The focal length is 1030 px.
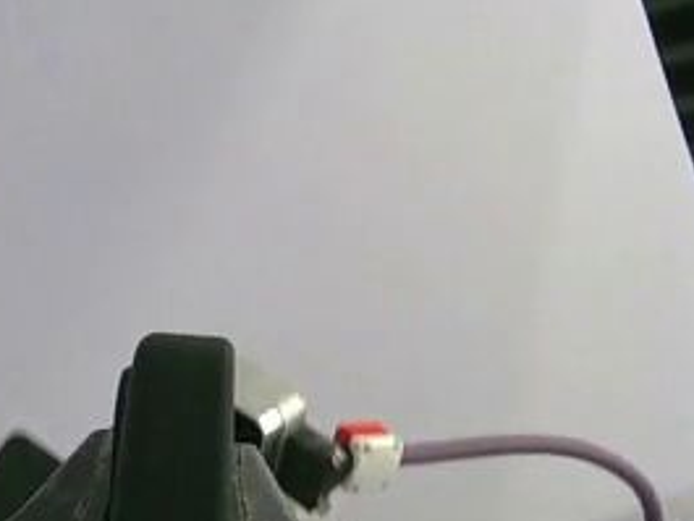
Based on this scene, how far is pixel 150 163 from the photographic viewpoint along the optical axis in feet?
2.774

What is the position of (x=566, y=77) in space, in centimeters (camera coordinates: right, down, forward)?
(19.3, -16.2, 96.6)

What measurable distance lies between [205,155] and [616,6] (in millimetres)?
398

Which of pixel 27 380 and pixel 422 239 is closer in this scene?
pixel 27 380

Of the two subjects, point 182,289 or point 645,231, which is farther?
point 645,231

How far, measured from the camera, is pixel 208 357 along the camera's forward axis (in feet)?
0.394

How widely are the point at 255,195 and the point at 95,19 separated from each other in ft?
0.634

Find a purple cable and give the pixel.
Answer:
(535, 449)

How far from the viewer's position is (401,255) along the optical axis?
0.929 m

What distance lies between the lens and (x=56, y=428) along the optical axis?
2.740 ft

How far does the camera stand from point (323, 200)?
0.900 meters

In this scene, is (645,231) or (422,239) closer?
(422,239)

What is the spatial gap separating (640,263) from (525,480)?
23.1cm

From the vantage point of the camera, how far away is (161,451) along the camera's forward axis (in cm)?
10.8

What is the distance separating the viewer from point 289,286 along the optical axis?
2.943 feet

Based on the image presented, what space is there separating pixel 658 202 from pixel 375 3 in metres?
0.330

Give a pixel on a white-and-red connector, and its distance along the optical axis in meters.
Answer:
(365, 446), 0.332 meters

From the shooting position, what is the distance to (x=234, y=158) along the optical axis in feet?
2.855

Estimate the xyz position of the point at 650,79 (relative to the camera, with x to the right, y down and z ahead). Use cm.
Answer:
(27.3, -16.2, 99.5)
